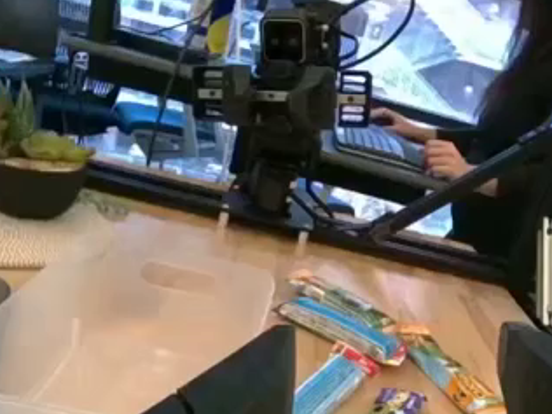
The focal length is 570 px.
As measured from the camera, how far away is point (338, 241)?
77.2 cm

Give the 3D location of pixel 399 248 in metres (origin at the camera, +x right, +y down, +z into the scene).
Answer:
(0.173, 0.059, 0.774)

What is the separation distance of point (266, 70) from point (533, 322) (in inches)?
17.78

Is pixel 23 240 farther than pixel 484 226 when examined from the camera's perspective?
No

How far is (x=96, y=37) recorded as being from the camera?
1200 millimetres

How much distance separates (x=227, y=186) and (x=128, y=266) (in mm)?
456

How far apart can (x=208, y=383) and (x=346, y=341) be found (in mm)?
438

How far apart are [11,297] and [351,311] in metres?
0.32

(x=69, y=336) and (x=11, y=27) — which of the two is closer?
(x=69, y=336)

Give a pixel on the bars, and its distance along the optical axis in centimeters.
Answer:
[331, 395], 40.2 centimeters

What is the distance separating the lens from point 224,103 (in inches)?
23.31

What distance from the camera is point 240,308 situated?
425 mm

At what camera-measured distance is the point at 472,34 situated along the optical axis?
2.39 meters

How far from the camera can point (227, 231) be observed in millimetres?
728

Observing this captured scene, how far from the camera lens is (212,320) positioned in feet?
1.41

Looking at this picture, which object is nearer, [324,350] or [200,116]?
[324,350]

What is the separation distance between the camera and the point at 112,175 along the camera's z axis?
79.8cm

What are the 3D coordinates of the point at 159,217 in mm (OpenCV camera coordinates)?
(-142, 14, 722)
